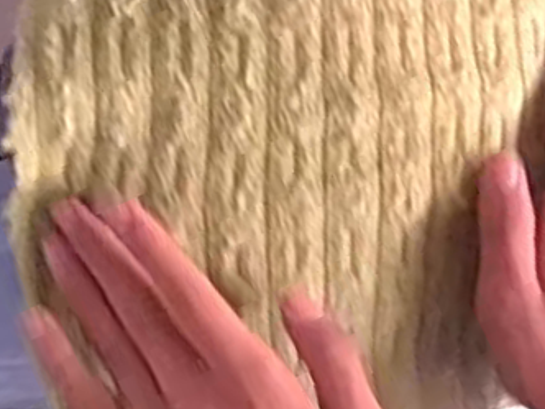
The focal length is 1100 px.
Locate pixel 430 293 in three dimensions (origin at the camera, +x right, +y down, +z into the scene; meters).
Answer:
(0.066, 0.037, 0.456)

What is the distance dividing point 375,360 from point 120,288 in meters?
0.11

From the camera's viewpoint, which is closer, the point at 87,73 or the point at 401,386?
the point at 87,73

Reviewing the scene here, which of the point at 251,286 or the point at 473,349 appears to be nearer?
the point at 251,286

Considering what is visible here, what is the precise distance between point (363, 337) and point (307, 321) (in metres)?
0.04

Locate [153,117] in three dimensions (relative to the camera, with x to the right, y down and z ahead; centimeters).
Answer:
(-4.4, -3.2, 40.5)

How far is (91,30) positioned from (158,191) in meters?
0.07

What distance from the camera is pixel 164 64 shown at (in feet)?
1.33

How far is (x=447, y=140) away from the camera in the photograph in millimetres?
439

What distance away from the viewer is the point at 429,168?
43.9cm

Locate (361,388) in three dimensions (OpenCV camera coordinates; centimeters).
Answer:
(3.3, 6.7, 40.2)

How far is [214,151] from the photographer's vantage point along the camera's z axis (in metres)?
0.41

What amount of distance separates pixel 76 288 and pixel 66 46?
0.09 metres

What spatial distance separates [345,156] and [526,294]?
0.295ft

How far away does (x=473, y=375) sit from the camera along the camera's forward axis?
18.56 inches

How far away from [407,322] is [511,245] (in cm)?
5.4

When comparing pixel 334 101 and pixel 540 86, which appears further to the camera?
pixel 540 86

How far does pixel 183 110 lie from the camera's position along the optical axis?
406 mm

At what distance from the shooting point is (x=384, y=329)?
449mm

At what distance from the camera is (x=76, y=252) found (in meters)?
0.42

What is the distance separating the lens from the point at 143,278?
16.09 inches
